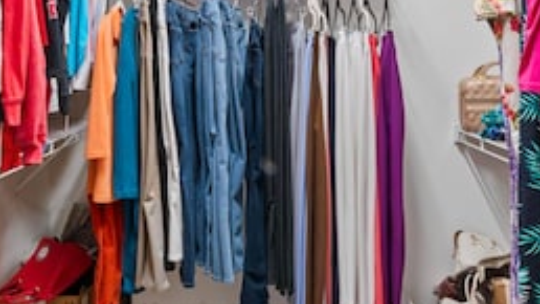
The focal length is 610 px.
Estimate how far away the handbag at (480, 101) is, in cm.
211.4
